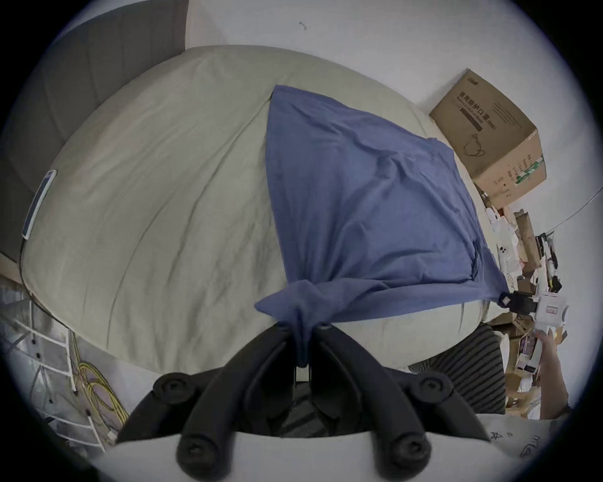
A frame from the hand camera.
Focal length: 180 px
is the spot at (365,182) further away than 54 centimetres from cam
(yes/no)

no

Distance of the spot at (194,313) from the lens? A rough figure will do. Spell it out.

thirteen centimetres

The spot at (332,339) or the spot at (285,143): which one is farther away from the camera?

the spot at (285,143)

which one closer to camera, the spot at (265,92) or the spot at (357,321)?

the spot at (357,321)

